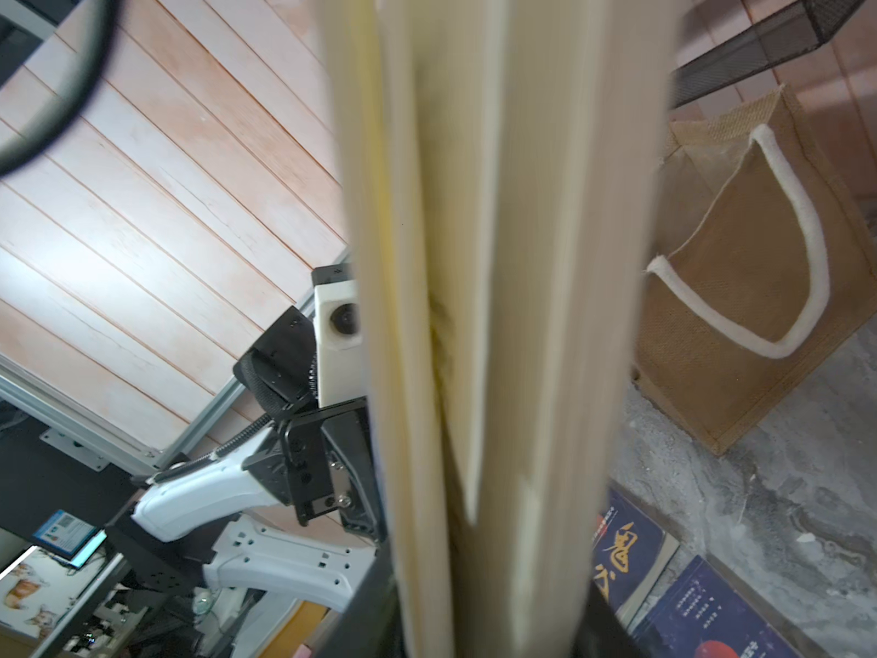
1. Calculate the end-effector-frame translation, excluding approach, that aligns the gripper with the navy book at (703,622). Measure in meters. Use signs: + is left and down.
-0.189, 0.264
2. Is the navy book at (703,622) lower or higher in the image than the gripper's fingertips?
lower
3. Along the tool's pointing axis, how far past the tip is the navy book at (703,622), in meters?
0.114
